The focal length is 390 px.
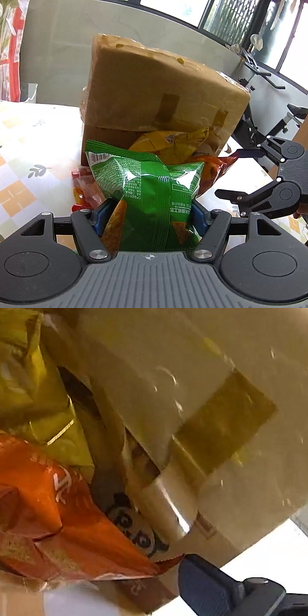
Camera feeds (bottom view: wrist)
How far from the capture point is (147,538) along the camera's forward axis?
240 mm

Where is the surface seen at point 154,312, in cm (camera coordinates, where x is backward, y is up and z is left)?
(-18.6, 7.4, -0.2)

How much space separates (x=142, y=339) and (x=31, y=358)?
5.8cm

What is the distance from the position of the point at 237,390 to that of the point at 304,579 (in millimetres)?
332

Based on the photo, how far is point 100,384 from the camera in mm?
213

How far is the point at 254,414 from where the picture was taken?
183 mm

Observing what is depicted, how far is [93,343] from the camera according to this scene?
20.7 centimetres

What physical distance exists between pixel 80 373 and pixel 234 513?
0.114 metres

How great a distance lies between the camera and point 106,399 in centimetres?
21.5

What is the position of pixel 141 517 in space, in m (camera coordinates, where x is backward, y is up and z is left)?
(-0.237, -0.033, 0.007)

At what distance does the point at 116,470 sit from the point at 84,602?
91 millimetres

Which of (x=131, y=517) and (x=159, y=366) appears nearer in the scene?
(x=159, y=366)

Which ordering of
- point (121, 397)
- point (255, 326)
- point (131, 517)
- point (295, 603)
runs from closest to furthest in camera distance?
point (295, 603), point (255, 326), point (121, 397), point (131, 517)

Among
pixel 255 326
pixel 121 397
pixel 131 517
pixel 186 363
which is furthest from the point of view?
pixel 131 517

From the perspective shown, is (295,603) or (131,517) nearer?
(295,603)

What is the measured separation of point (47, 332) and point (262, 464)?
13.8cm

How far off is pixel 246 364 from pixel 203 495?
0.072m

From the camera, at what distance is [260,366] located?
17.3cm

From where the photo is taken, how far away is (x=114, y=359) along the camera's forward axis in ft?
0.672

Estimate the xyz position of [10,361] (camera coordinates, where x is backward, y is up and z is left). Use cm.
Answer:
(-16.6, 4.6, 6.4)

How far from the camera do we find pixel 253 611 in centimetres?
8.1

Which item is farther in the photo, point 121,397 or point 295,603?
point 121,397

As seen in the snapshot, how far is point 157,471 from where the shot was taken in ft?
0.704
